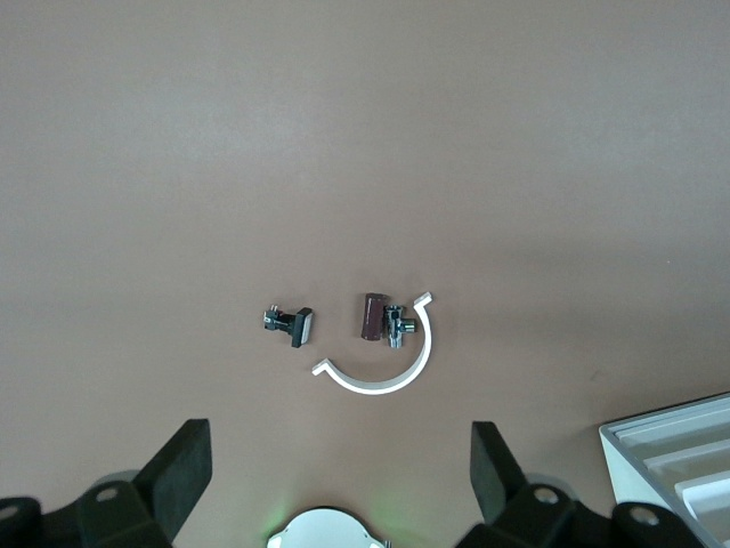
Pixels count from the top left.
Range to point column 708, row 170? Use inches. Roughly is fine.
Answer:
~22 inches
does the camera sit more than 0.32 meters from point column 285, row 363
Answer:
yes
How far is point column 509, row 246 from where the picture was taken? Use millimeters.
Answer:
~598 millimeters
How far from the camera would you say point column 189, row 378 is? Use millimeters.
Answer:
~657 millimeters
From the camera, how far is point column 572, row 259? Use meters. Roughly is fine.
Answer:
~0.60 meters
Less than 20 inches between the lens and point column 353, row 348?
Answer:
no
